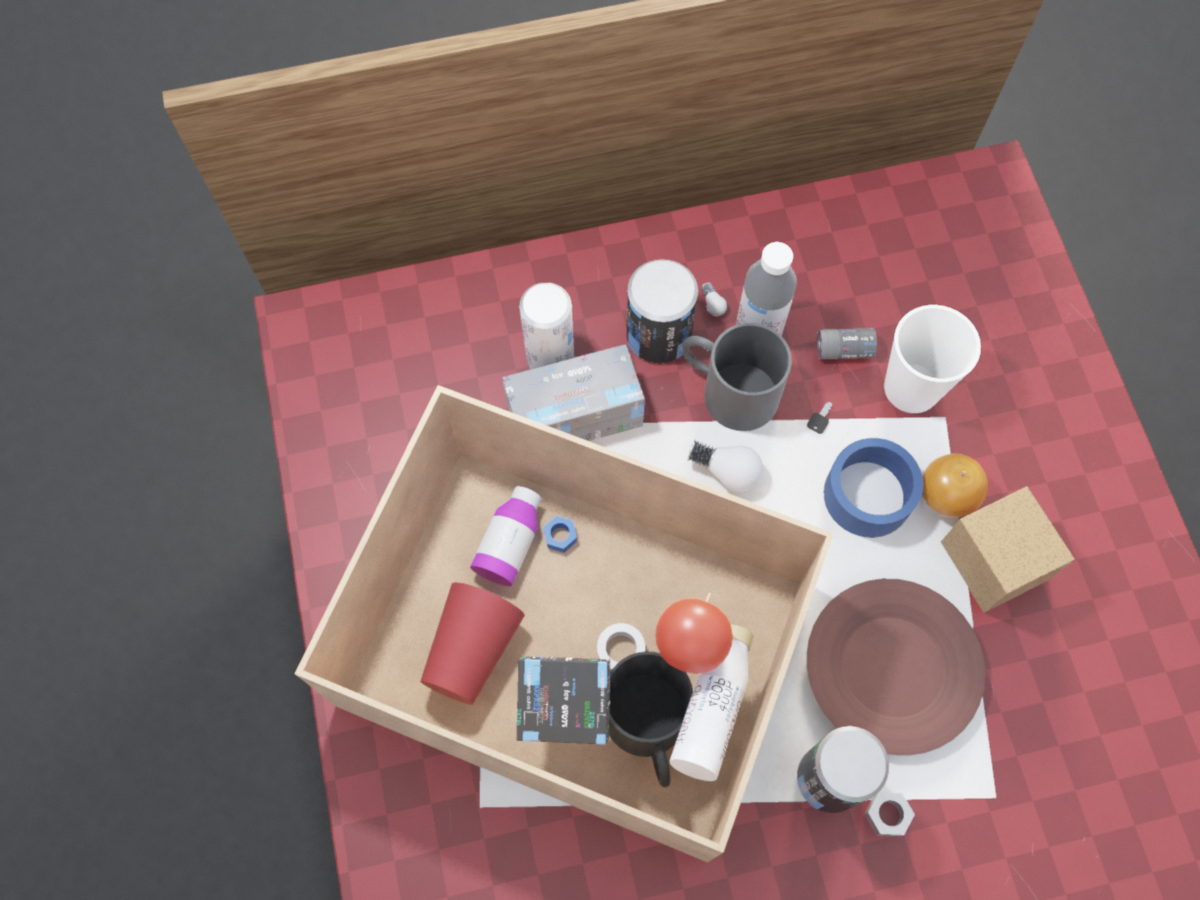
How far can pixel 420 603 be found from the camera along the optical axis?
1253 mm

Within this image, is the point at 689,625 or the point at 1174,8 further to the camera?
the point at 1174,8

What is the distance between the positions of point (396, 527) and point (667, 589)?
0.289 metres

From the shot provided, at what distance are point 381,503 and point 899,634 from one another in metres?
0.543

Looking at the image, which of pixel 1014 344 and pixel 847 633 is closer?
pixel 847 633

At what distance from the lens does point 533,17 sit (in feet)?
8.278

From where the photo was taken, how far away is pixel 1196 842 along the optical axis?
1.165m

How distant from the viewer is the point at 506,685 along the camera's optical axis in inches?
48.07

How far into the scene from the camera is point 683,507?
46.64 inches

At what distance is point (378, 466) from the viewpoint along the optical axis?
131.2cm

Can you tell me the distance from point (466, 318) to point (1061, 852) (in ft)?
2.736

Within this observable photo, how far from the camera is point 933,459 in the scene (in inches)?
51.62

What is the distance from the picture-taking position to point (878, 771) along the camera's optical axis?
107.2cm

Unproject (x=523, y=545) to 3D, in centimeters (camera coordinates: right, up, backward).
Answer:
(-7.9, -9.8, -123.7)

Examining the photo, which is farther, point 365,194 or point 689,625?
point 365,194

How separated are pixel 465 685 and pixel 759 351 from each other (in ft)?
1.564

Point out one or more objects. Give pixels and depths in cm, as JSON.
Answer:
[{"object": "box", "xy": [563, 700], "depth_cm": 108.4}, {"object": "can", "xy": [660, 310], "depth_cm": 125.6}]

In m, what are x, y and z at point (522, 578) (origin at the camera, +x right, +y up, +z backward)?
(-0.081, -0.135, -1.262)
